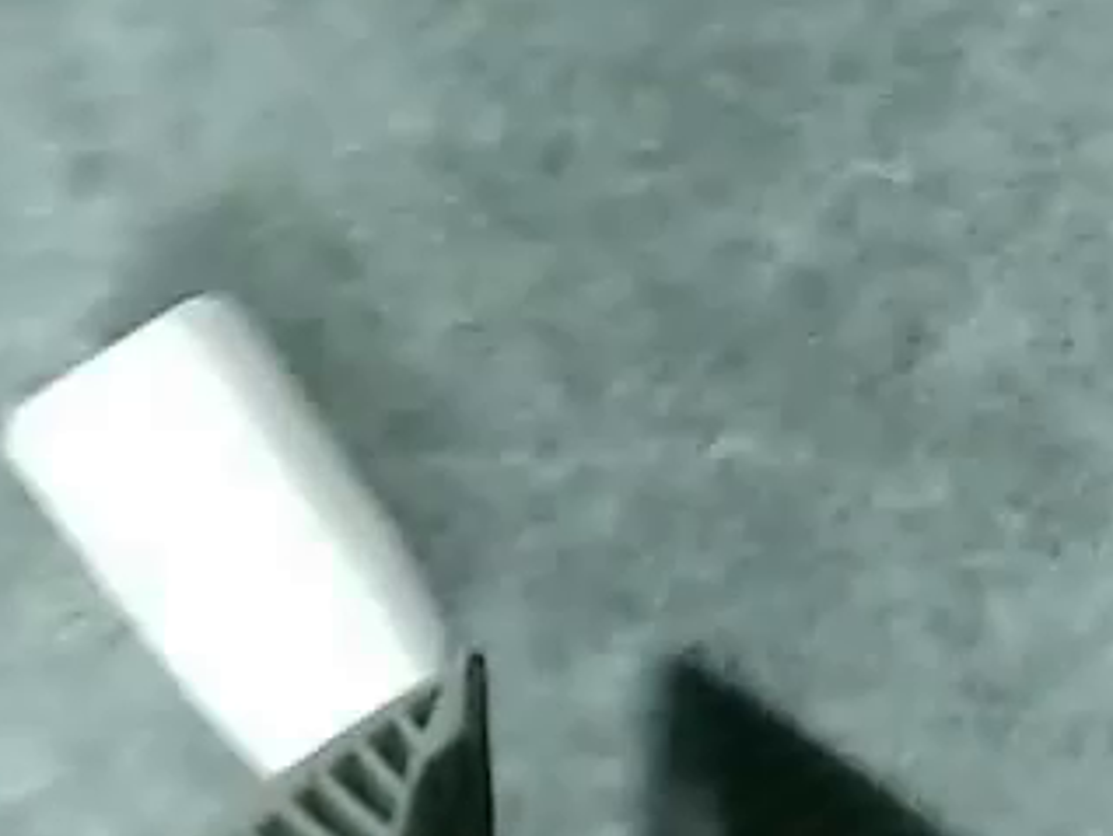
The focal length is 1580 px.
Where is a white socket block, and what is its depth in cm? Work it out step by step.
Position in the image: (173, 456)
Endpoints: (128, 610), (345, 462)
Apparent size = √((345 - 128)² + (610 - 462)²) = 263 px
Physical size ≈ 2.7 cm
Depth = focal length × physical size / apparent size = 1580 × 2.7 / 263 = 16.2 cm
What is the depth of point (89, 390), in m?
0.162
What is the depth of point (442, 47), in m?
0.177
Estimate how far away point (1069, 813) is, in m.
0.188
